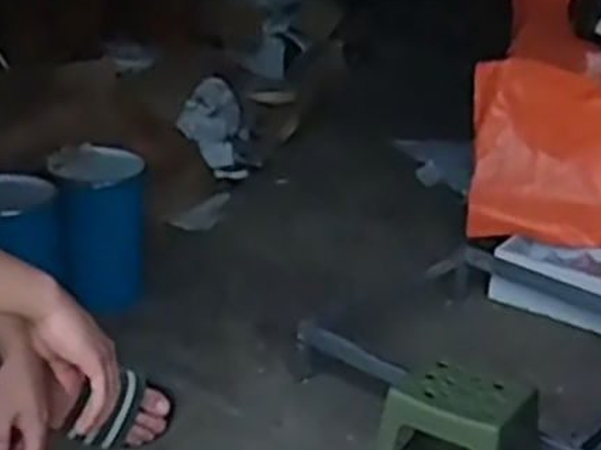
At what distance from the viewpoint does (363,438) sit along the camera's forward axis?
2446mm

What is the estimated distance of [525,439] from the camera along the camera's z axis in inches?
84.67

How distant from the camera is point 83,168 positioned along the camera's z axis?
2.855 meters

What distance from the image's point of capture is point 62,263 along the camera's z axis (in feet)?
8.926

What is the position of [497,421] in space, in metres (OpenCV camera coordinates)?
(0.394, 0.392, 1.981)

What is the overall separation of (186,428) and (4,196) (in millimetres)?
896

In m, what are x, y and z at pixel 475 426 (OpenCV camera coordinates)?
(0.348, 0.403, 1.980)

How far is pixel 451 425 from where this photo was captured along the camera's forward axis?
2001 millimetres

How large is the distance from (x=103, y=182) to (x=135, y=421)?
1625 mm

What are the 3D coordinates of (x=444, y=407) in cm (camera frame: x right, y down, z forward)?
(29.4, 37.3, 203.7)

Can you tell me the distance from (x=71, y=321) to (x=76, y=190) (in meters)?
1.834

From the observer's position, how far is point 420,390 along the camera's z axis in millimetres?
2068

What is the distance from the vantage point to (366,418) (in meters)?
2.542

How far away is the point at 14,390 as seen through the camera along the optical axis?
3.738 feet

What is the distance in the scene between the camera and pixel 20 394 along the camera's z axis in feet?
3.756
